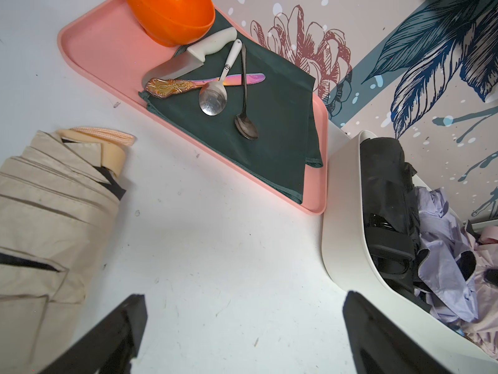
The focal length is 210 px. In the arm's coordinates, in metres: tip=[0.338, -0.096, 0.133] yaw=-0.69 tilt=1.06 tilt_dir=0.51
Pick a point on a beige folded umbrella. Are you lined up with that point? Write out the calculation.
Beige folded umbrella: pixel (31, 211)
Spot straight below the gripper: (171, 300)
Error right in the picture ≈ -0.102 m
Error up in the picture ≈ 0.045 m
Picture right, in the arm's axes = (cos(yaw), sin(yaw)) = (cos(-0.69), sin(-0.69)) = (0.771, -0.637)
Picture up, in the arm's axes = (-sin(yaw), cos(yaw)) = (0.637, 0.771)
Move = error right × picture right + error up × picture up = -0.102 × (0.771, -0.637) + 0.045 × (0.637, 0.771) = (-0.050, 0.100) m
Goal = tip + move = (0.338, -0.096) + (-0.050, 0.100) = (0.288, 0.004) m
Length of the move = √((-0.050)² + 0.100²) = 0.112 m
Lined up (within 0.02 m)? 0.112 ≥ 0.02, so no
